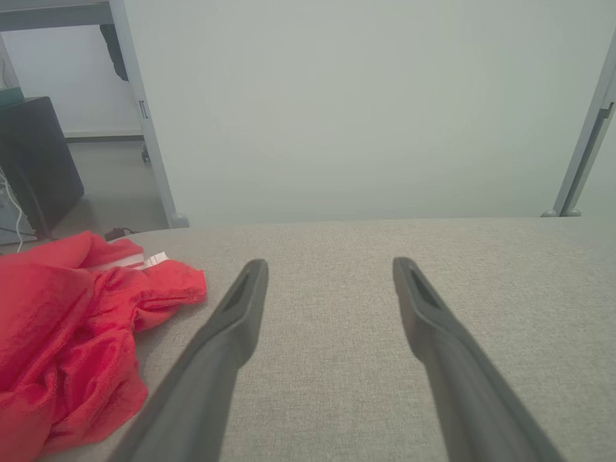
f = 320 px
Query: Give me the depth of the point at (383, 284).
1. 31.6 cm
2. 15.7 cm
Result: 1. 31.6 cm
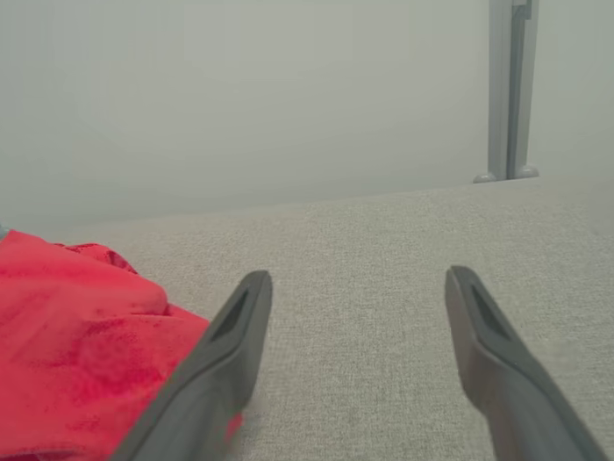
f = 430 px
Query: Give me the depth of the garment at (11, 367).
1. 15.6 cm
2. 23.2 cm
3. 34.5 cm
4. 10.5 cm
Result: 2. 23.2 cm
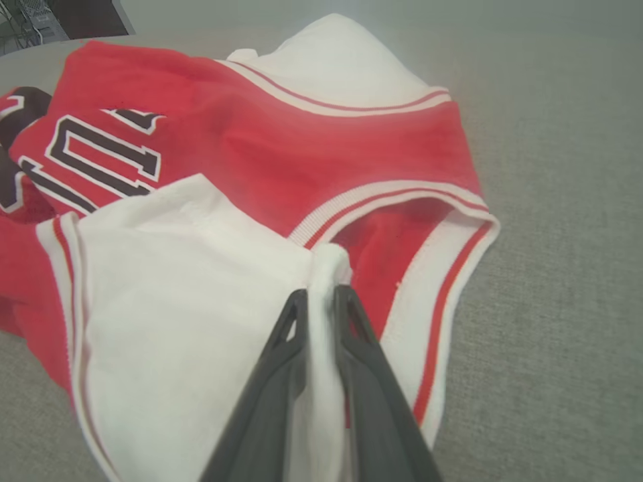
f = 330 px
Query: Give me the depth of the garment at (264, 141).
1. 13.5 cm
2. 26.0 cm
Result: 1. 13.5 cm
